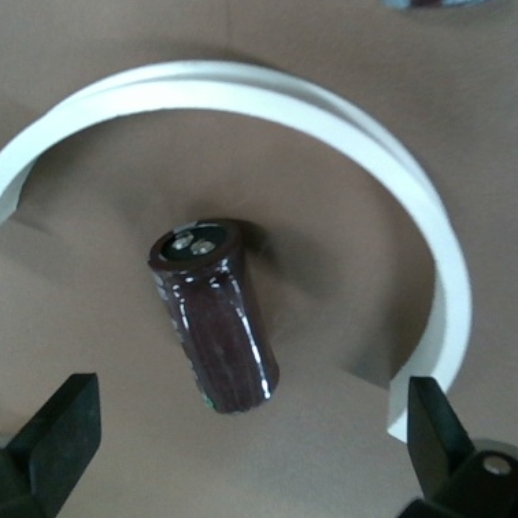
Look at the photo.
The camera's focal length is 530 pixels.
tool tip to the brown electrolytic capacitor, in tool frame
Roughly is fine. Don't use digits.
Zero inches left; one inch up; zero inches forward
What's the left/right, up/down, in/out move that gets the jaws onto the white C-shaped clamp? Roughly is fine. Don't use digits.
Zero inches right; four inches up; one inch back
